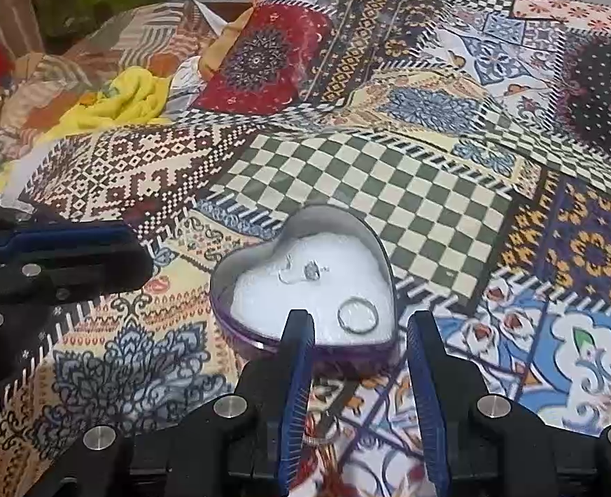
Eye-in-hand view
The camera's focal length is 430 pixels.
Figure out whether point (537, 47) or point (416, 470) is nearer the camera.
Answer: Point (416, 470).
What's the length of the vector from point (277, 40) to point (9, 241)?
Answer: 559 mm.
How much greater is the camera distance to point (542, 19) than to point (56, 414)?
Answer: 358 mm.
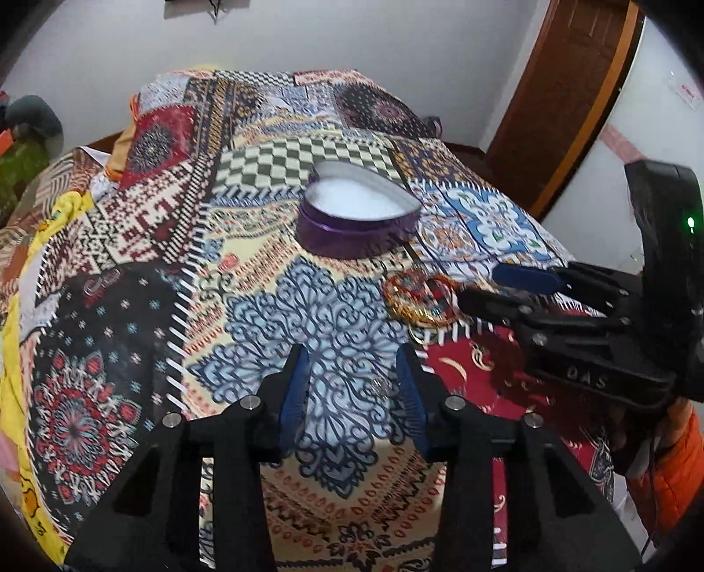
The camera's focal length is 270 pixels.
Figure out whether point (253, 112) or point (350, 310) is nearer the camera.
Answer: Point (350, 310).
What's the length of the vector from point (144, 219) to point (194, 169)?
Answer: 79 mm.
